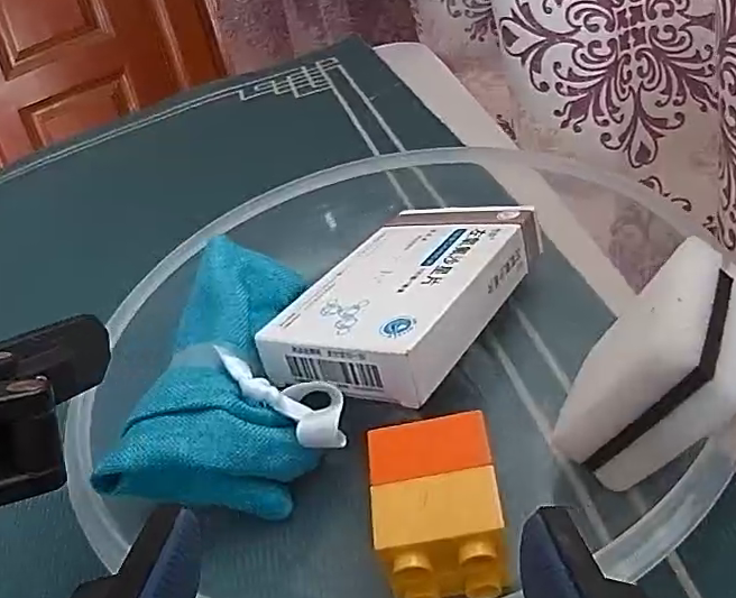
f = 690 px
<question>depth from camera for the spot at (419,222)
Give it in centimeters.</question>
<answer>It's roughly 27.0cm from the lens.</answer>
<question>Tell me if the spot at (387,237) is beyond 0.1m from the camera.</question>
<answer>yes</answer>
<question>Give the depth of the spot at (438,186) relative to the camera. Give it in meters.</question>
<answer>0.304m.</answer>
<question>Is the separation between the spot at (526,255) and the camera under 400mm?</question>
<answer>yes</answer>
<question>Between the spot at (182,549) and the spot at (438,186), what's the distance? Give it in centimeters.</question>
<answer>Just about 22.8cm.</answer>
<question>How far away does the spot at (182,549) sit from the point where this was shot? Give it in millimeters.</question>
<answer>About 104mm from the camera.</answer>
